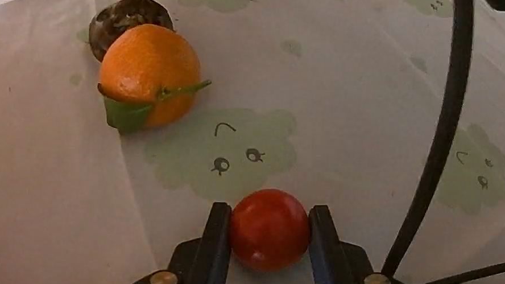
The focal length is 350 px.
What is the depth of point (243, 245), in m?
0.108
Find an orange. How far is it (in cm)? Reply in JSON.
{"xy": [149, 63], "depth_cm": 12.3}
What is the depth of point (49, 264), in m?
0.101
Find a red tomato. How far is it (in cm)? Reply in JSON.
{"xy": [269, 225], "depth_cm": 10.7}
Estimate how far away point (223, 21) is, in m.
0.198
